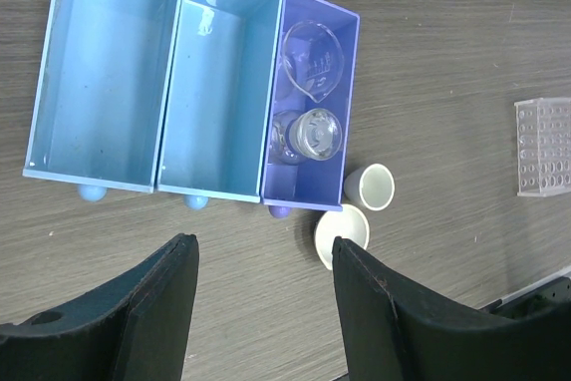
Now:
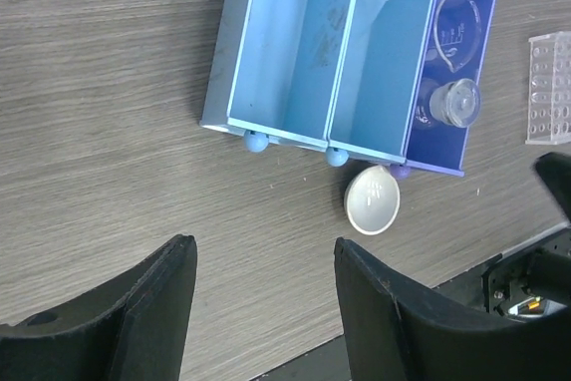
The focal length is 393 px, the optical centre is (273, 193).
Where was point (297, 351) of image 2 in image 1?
out of view
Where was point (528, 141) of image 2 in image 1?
[520, 193]
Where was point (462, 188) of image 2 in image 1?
[461, 235]
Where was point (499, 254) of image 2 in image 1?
[499, 300]
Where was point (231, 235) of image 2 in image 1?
[251, 272]
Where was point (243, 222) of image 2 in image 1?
[261, 261]
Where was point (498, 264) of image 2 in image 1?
[499, 309]
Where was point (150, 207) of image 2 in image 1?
hidden
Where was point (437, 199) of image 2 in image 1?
[437, 245]
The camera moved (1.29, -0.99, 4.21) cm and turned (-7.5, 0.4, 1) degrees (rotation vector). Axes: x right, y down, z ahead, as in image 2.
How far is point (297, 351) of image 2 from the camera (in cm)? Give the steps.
Match in image 1: out of view, so can't triangulate
Depth ≈ 38.6 cm
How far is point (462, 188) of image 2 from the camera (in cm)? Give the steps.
Match in image 1: (461, 235)
Lens distortion: small
With the camera's turn undone = (461, 235) rotated by (7.5, -0.4, -1) degrees = (457, 180)
Parallax in y = 180 - 188 = -8 px, too small to triangulate
Depth ≈ 46.4 cm
